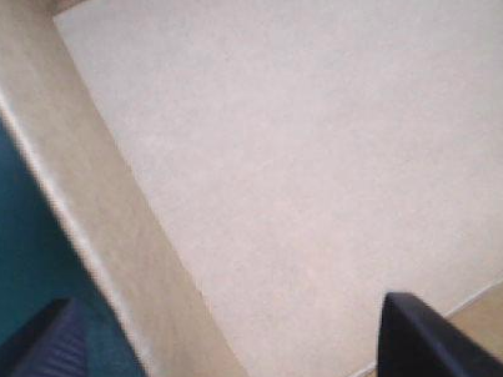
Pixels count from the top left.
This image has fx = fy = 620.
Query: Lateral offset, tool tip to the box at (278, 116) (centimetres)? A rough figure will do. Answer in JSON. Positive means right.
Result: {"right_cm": 2}
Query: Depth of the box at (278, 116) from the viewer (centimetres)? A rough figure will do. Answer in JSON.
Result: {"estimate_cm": 24}
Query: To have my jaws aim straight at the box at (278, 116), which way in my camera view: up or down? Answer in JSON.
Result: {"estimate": "up"}
